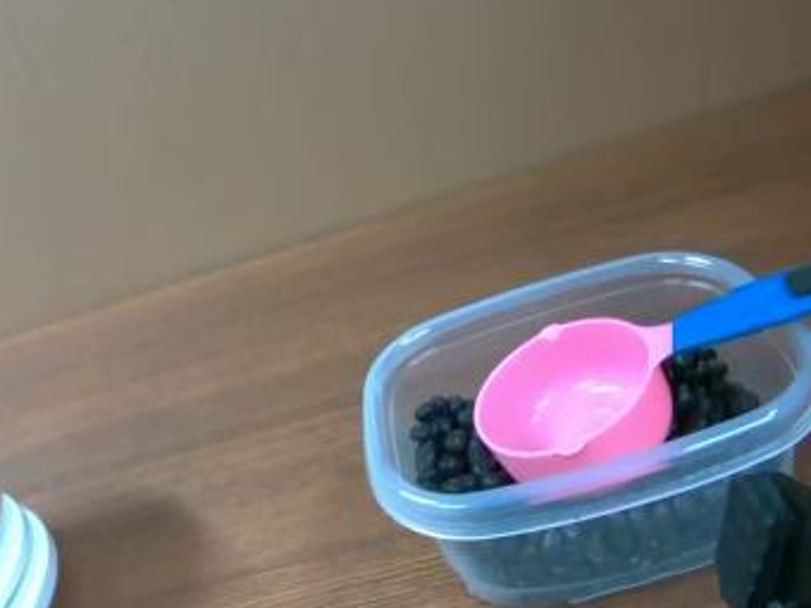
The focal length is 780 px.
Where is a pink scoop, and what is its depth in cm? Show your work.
Location: (576, 401)
Opposite edges: (475, 420), (662, 373)
Size in pixels = sqrt((662 - 475)**2 + (420 - 373)**2) = 193 px
Real size ~ 7.3 cm
Depth = focal length * real size / size in pixels = 780 * 7.3 / 193 = 29.5 cm
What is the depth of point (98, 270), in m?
0.647
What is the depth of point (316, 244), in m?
0.629
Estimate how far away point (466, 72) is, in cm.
59.5
